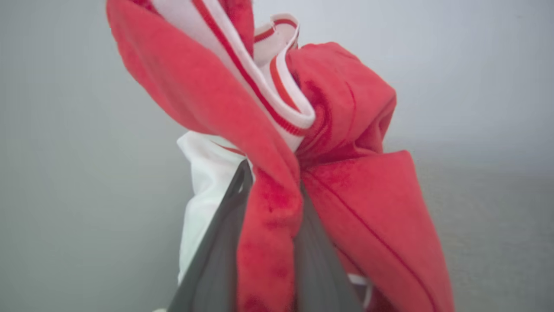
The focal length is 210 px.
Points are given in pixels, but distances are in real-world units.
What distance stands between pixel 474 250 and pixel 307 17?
444mm

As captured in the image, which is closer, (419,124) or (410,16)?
(410,16)

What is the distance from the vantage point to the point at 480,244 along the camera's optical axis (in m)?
0.248

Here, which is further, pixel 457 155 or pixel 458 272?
pixel 457 155

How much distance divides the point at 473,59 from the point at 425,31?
0.093m

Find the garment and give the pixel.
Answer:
[355,208]

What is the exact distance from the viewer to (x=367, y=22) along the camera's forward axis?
364 mm

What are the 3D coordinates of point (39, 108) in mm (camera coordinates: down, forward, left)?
(-55, 265, 315)

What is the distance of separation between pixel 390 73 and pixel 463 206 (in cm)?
25.8

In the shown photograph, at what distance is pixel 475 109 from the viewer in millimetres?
376

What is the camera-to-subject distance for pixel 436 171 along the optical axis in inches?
18.94

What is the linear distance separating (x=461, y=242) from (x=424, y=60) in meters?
0.298

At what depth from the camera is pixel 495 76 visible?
0.334 m

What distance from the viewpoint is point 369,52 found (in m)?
0.392

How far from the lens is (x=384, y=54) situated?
384mm

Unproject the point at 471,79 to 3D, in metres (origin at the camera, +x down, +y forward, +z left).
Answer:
(-0.121, 0.352, -0.344)

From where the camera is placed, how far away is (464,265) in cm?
23.2

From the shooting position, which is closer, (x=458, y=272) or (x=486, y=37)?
(x=458, y=272)
